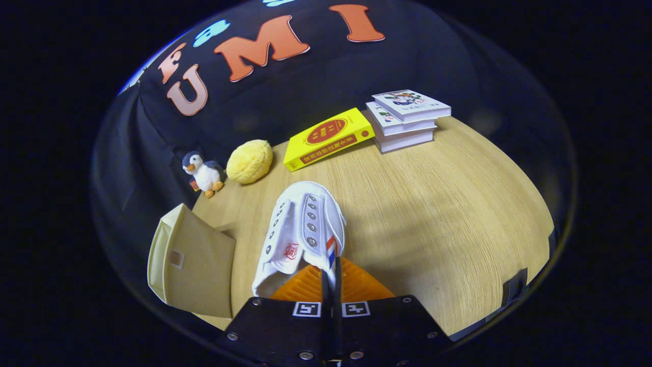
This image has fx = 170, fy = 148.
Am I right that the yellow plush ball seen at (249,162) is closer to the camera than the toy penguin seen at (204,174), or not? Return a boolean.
true
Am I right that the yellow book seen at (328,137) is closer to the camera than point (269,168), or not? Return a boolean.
true
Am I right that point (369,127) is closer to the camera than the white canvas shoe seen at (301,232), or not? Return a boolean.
false
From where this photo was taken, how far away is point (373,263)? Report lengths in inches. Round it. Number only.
9
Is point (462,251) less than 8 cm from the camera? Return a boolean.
false
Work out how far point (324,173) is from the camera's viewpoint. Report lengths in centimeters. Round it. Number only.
41
